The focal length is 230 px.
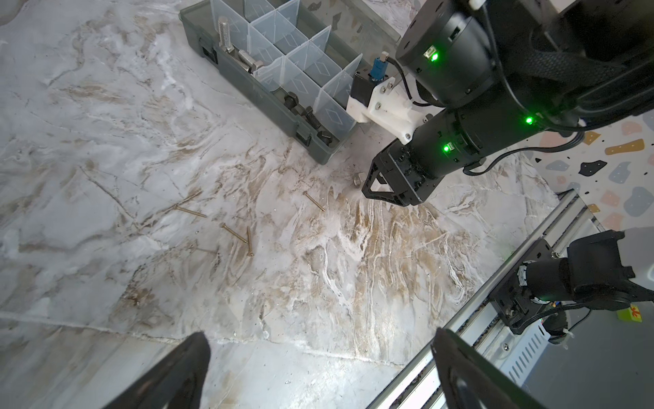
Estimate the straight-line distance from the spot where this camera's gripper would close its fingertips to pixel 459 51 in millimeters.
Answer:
181

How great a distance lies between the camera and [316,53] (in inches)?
15.27

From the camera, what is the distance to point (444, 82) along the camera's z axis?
163 mm

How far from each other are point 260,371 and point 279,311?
0.063 m

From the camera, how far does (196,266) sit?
0.926 ft

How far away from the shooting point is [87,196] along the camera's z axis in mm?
273

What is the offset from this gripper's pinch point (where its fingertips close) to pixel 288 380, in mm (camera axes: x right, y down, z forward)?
(-41, 132, 178)

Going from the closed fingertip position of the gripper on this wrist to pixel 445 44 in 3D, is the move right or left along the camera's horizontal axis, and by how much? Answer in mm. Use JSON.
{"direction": "right", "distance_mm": 78}

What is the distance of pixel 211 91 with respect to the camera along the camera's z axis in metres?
0.365

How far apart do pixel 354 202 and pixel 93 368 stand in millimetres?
352

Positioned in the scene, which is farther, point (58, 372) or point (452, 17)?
point (58, 372)

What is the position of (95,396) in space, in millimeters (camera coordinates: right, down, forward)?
(-222, 166, 223)

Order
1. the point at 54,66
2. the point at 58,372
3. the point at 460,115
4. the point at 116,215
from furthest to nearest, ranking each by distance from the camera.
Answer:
the point at 54,66
the point at 116,215
the point at 58,372
the point at 460,115

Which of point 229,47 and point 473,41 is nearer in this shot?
point 473,41

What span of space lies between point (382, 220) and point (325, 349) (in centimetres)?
19.6

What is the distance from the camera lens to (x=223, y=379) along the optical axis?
255mm

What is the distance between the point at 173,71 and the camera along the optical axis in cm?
35.7

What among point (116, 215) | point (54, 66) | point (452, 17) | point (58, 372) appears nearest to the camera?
point (452, 17)

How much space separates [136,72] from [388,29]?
526 mm

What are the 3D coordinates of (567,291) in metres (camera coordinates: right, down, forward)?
(0.375, 0.110, 0.353)

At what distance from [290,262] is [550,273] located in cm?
41.8

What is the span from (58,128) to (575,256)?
2.392ft

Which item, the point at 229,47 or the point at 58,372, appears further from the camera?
the point at 229,47

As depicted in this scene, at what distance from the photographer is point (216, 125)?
349 millimetres

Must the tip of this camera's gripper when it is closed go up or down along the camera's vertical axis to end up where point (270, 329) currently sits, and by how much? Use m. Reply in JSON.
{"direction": "down", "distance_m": 0.081}

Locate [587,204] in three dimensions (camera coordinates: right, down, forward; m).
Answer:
(0.633, -0.024, 0.553)

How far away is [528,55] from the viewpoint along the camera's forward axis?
141 mm
